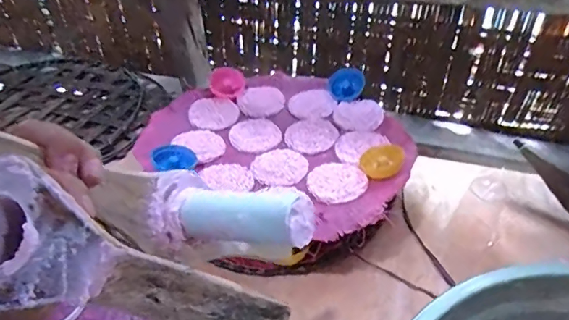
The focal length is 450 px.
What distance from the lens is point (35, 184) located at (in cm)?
20.4

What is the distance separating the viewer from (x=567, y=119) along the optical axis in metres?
0.788

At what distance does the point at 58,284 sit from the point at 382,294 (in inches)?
17.67

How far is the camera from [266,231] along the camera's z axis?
28.3 cm

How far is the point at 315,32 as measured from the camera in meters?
0.868

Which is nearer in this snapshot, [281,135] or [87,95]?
[281,135]

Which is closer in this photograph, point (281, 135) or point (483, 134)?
point (281, 135)

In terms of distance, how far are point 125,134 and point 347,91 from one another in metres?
0.394

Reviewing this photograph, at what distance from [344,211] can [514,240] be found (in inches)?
10.39

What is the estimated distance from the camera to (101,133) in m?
0.791

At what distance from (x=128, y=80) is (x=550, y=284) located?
2.588 feet

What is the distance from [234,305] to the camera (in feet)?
0.626

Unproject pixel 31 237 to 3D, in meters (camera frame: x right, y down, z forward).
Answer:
(-0.112, 0.035, 0.200)

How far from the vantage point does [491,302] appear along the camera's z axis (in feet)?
1.299

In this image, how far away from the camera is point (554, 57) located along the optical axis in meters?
0.727

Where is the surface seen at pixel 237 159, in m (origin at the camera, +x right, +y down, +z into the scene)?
(-0.068, 0.000, 0.660)

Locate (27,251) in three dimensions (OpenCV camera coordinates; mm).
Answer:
(-113, 40, 198)

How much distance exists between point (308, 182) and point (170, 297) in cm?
42.0

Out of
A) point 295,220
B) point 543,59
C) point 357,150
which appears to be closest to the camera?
point 295,220

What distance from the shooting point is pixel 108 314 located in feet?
1.674

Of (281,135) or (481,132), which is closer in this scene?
(281,135)

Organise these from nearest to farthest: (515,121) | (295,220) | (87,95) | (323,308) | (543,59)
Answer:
(295,220) < (323,308) < (543,59) < (515,121) < (87,95)

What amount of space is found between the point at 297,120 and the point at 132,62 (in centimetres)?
46.4
